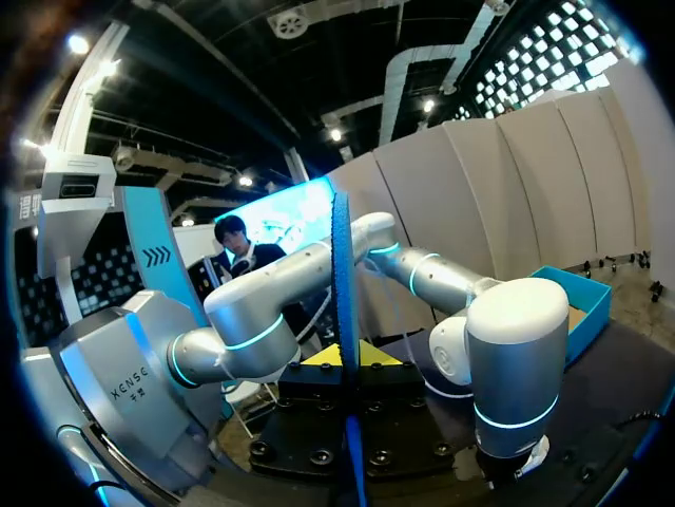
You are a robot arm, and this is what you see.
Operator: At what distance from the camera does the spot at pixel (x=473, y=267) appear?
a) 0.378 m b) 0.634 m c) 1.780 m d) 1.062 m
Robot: c
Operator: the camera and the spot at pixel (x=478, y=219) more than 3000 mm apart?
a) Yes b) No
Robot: b
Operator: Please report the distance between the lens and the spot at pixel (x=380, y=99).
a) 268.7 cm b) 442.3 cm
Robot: b
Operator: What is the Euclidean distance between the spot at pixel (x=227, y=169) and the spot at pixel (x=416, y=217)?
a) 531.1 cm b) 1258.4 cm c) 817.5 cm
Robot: a
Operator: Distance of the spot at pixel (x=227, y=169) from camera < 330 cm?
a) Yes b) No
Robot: b
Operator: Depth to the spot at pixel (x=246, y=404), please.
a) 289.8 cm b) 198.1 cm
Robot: b
